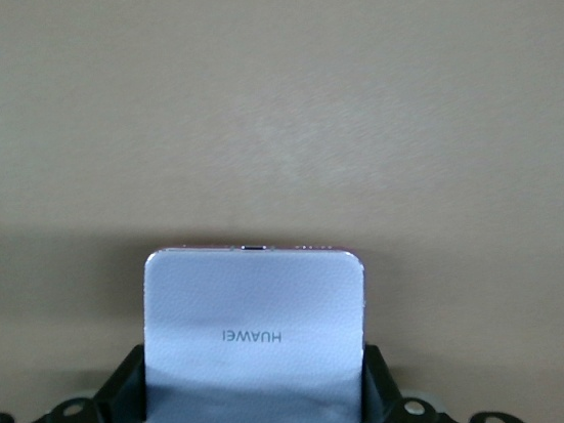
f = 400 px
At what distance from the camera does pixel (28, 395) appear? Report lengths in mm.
about 146 millimeters
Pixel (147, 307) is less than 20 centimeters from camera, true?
yes
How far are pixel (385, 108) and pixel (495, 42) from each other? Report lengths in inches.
about 2.0 inches
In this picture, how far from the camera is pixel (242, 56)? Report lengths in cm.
about 14.7 centimeters
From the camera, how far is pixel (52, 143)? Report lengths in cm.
about 14.5 centimeters
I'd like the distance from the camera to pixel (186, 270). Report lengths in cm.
about 12.9 centimeters
